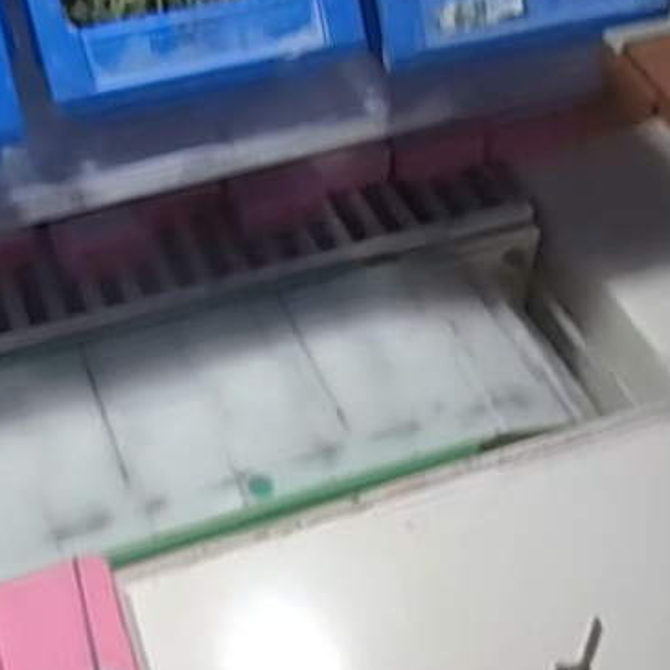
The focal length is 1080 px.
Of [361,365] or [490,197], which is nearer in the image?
[361,365]

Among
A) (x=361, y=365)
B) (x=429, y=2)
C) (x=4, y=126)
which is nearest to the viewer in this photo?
(x=4, y=126)

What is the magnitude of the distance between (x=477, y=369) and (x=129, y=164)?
17.8 centimetres

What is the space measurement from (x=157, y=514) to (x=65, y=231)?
0.165 m

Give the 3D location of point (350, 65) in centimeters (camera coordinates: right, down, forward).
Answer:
(0.6, -11.3, 46.3)

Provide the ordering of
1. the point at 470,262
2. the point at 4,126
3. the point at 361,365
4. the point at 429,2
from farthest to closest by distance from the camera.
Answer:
1. the point at 470,262
2. the point at 361,365
3. the point at 429,2
4. the point at 4,126

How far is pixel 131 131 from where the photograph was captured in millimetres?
434

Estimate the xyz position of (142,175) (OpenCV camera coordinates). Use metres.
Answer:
(-0.076, -0.062, 0.426)

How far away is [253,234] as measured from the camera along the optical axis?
54.9 centimetres

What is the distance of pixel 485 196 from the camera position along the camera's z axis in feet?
1.904

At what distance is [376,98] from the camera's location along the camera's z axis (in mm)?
454

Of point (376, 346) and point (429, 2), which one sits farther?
point (376, 346)

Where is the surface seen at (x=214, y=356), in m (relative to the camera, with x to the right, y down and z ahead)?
(-0.055, 0.010, 0.490)

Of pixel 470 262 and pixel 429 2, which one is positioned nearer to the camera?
pixel 429 2

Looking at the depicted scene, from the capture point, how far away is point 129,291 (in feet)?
1.723

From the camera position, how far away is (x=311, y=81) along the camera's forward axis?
45.7cm

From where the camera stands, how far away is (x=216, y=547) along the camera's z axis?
42.7 cm

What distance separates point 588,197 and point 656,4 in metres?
0.156

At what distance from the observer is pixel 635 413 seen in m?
0.488

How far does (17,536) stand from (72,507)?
0.024 m

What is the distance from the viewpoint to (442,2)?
429mm

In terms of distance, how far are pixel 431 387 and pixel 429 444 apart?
0.104 ft

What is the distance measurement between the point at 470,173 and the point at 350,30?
18.0 cm
